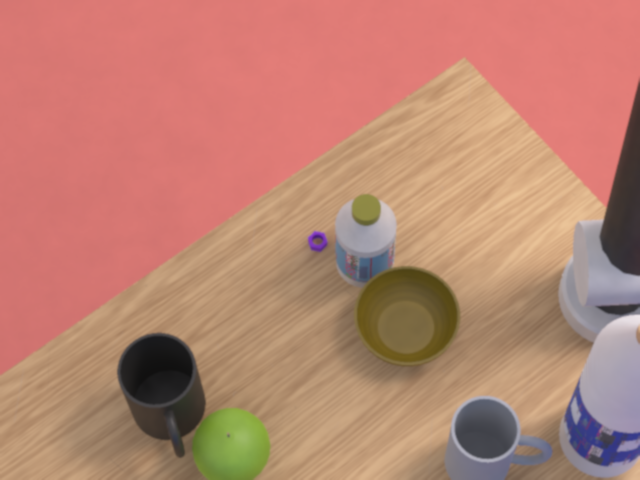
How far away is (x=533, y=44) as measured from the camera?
8.703ft

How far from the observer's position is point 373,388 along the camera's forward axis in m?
1.608

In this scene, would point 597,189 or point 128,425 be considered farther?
point 597,189

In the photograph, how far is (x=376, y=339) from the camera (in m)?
1.622

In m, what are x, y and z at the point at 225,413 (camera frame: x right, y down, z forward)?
(-0.095, 0.175, 1.532)

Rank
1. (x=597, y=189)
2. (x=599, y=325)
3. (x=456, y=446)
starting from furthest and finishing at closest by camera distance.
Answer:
(x=597, y=189) > (x=599, y=325) > (x=456, y=446)

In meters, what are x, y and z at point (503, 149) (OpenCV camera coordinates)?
(0.208, -0.103, 1.722)

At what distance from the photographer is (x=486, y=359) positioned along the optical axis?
1619 mm

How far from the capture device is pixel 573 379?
63.31 inches

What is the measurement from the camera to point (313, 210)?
169.5cm

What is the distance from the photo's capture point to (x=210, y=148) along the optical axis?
257.9cm

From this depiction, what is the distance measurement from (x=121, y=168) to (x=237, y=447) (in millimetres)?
1135

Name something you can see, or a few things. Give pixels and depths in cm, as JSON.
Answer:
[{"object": "bottle", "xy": [364, 239], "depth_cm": 156.1}]

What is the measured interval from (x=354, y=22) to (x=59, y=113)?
0.539 meters

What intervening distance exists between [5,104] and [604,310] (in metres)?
1.361

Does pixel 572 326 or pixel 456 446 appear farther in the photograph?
pixel 572 326

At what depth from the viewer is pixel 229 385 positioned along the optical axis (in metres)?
1.612

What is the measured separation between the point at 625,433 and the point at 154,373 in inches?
19.72
